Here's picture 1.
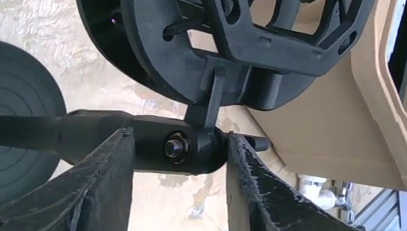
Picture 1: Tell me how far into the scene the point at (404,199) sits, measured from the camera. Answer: 87.3 cm
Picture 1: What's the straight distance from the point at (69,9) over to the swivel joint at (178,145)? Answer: 20.9 cm
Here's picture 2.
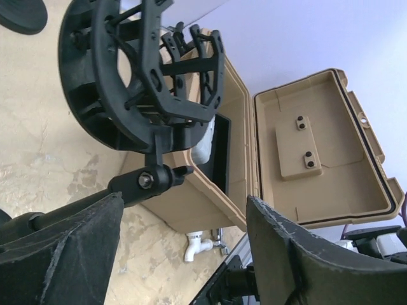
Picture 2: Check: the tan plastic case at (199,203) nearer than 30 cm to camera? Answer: nope
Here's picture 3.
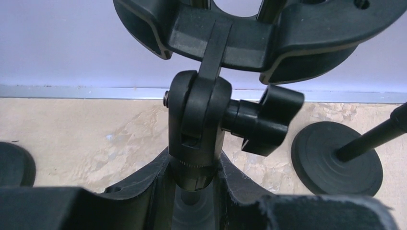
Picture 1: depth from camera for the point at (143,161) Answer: 15.2 cm
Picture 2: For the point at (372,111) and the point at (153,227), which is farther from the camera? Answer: the point at (372,111)
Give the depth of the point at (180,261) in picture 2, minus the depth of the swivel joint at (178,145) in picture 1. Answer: 42.7 cm
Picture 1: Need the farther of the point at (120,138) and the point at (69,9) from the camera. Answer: the point at (69,9)
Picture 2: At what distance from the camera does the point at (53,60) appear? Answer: 46.0 cm
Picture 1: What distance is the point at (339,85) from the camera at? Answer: 35.3 cm
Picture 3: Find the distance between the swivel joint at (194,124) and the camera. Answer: 6.9 cm
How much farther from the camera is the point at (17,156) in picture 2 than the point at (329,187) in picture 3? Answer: 12.0 cm
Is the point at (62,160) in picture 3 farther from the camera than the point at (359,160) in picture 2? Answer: nope
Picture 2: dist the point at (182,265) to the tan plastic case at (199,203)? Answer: 18.4 cm
